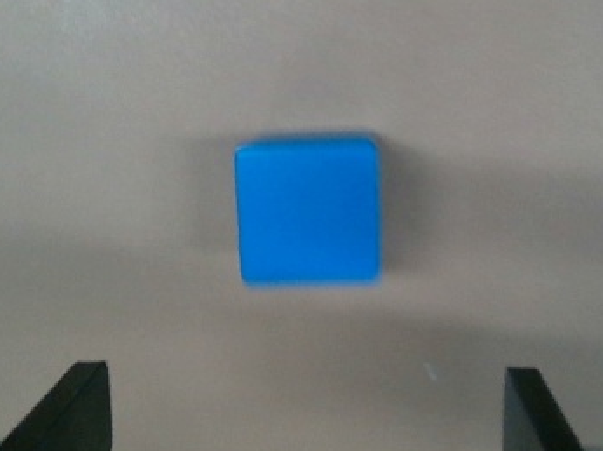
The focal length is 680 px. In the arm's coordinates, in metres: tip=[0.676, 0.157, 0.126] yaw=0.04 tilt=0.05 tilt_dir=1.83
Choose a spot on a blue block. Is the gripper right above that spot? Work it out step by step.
Blue block: pixel (309, 192)
Spot straight below the gripper: (333, 259)
Gap right in the image ≈ -0.004 m
Gap up in the image ≈ 0.038 m
Image right, in the arm's axes = (cos(yaw), sin(yaw)) = (cos(0.04), sin(0.04)) = (0.999, 0.040)
Image up, in the arm's axes = (-sin(yaw), cos(yaw)) = (-0.040, 0.999)
Move = gap right * image right + gap up * image up = -0.004 * (0.999, 0.040) + 0.038 * (-0.040, 0.999) = (-0.006, 0.038) m
Target = tip + move = (0.676, 0.157) + (-0.006, 0.038) = (0.670, 0.195) m
Length of the move = sqrt((-0.006)^2 + 0.038^2) = 0.038 m
Lined up (within 0.02 m)? 0.038 >= 0.02, so no
